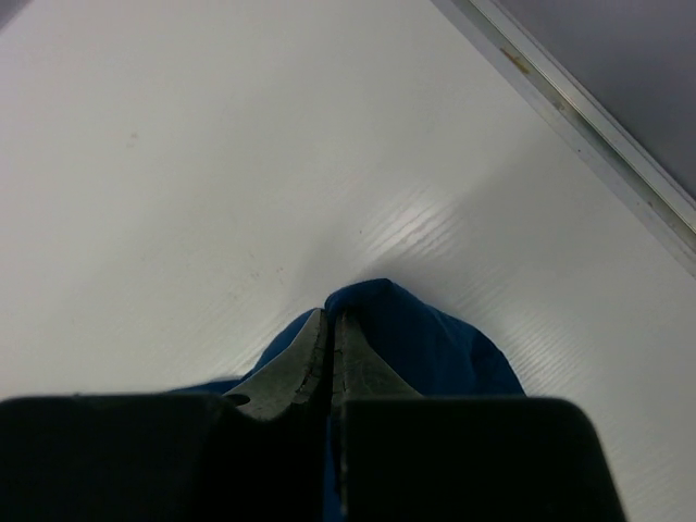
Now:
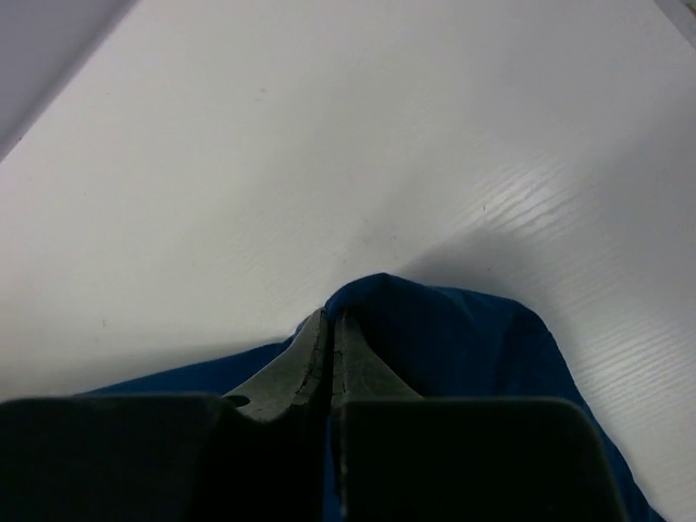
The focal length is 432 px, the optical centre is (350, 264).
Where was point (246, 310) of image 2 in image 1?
[137, 360]
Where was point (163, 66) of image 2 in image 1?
[22, 115]
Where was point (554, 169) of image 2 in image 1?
[416, 192]
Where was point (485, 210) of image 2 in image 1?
[361, 234]
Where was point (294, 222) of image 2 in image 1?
[180, 263]
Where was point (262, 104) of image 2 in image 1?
[136, 149]
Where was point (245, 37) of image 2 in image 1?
[112, 84]
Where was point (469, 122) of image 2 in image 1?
[338, 155]
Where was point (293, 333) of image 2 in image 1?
[189, 376]
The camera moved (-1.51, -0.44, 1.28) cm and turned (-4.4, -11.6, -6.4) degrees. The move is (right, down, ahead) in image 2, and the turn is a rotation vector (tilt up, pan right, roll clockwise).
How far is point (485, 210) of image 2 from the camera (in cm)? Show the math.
Same point in image 1: (361, 234)
Lens distortion: small
Corrected for the turn = (361, 234) rotated by (4.4, 11.6, 6.4) degrees = (456, 206)
Disparity in x = 456 - 485 = -29 px
Pixels from centre = 456 - 350 = 106 px
Depth = (focal length * move right - pixels from centre * move ahead) / disparity = (432 * (-1.51) - 106 * 1.28) / (-29) = (-652.32 - 135.68) / (-29) = -788 / (-29) = 27.2 cm
